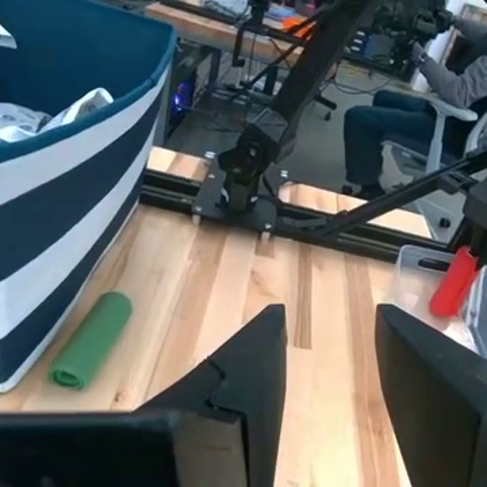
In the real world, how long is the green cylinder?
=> 0.107 m.
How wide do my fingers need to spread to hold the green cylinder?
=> 0.038 m.
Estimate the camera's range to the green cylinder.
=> 0.409 m.
